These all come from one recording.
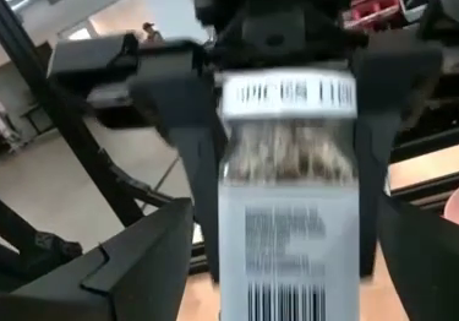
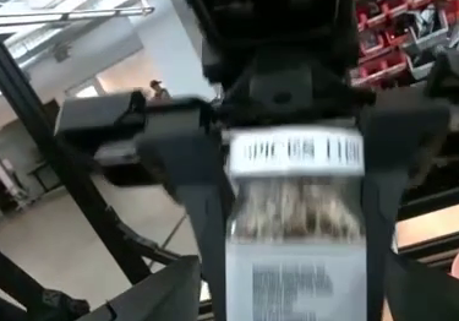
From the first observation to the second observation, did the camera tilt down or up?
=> Up.
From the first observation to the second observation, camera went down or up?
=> Up.
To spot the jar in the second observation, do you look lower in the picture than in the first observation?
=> Yes.
